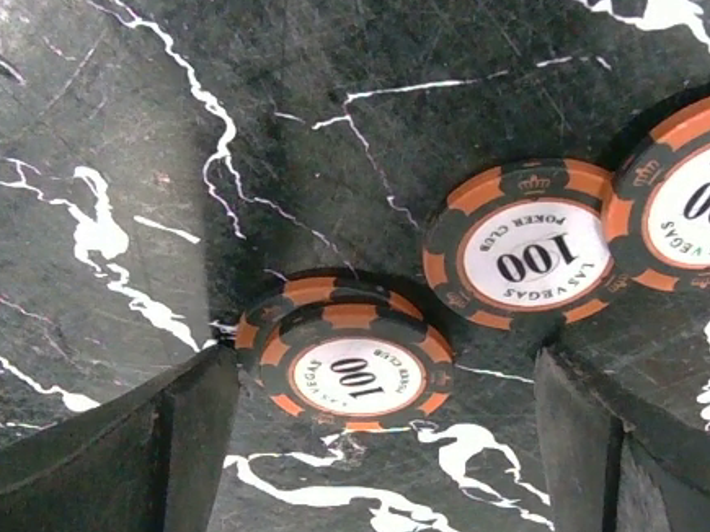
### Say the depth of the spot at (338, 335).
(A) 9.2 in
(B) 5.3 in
B

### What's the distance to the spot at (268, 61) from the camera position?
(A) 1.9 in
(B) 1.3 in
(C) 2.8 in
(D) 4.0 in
D

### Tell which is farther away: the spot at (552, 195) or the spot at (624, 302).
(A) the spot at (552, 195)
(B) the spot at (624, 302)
B

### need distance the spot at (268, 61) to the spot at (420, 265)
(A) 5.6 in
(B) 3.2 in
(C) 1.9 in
C

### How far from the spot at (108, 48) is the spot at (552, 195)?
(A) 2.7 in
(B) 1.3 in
A

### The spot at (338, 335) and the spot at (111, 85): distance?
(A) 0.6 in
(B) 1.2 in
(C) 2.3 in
C

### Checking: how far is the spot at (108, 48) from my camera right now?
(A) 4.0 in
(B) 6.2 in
A

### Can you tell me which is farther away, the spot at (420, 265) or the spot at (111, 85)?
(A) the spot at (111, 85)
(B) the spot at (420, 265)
B

